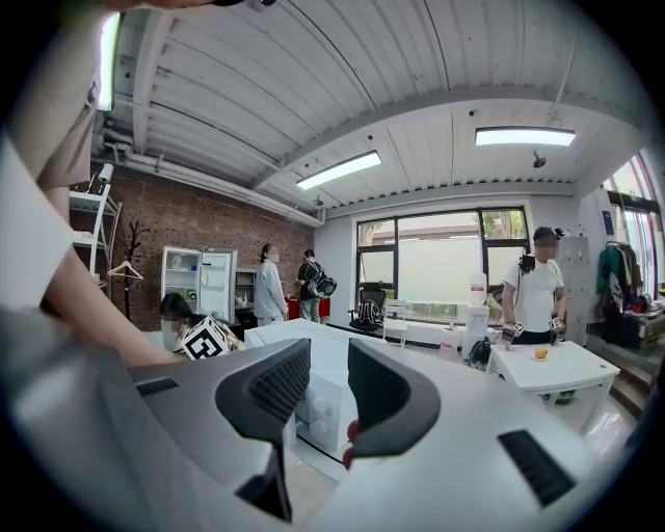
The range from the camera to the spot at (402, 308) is 2.8 metres.
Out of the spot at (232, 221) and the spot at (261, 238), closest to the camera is the spot at (232, 221).
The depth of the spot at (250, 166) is 2.1 metres.
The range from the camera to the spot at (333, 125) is 1.4 metres.
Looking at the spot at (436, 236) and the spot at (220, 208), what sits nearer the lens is the spot at (220, 208).
